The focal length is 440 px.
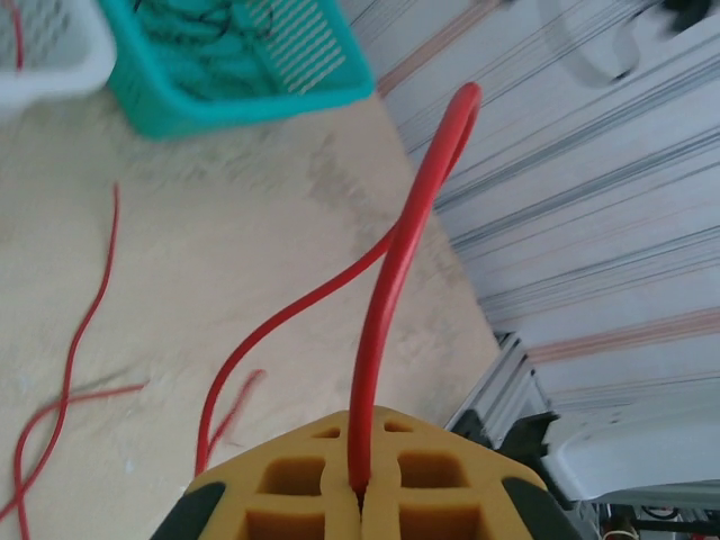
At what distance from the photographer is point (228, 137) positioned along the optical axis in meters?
0.448

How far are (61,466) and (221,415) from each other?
111mm

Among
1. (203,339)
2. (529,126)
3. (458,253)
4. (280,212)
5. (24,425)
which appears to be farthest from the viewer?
(458,253)

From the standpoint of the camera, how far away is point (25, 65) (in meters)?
0.293

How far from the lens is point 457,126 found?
0.222ft

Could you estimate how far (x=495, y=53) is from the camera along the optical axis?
2.069 ft

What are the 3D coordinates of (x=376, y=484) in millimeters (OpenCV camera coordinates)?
(3, 31, 63)

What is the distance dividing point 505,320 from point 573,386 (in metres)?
0.151

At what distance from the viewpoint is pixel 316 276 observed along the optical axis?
0.473m

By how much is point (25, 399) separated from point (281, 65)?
0.415 meters

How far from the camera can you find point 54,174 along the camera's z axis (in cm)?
32.2

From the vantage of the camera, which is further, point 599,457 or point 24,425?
point 599,457

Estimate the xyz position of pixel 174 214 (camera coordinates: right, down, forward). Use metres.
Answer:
(-0.157, -0.046, 0.381)

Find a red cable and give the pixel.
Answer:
(385, 282)

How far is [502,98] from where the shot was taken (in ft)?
2.115

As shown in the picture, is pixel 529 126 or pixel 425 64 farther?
pixel 425 64

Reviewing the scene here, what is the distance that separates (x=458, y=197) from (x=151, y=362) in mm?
552

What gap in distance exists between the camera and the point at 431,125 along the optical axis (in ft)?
2.366
